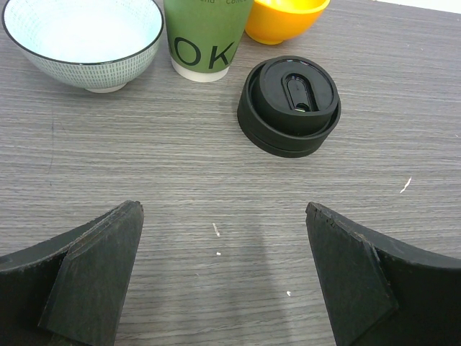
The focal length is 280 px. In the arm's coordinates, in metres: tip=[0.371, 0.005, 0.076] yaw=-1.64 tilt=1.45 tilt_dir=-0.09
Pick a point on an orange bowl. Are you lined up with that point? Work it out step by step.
Orange bowl: pixel (276, 21)
Going straight down, the gripper lands at: (212, 247)
Error right in the image ≈ 0.053 m
Error up in the image ≈ 0.215 m
Image right, in the arm's axes = (cos(yaw), sin(yaw)) = (cos(-1.64), sin(-1.64)) = (-0.069, -0.998)
Image up, in the arm's axes = (-sin(yaw), cos(yaw)) = (0.998, -0.069)
Move = error right * image right + error up * image up = 0.053 * (-0.069, -0.998) + 0.215 * (0.998, -0.069) = (0.211, -0.068) m
New position = tip + move = (0.371, 0.005) + (0.211, -0.068) = (0.582, -0.063) m
Length of the move = sqrt(0.211^2 + (-0.068)^2) = 0.222 m
Lined up (within 0.02 m)? 0.222 >= 0.02, so no
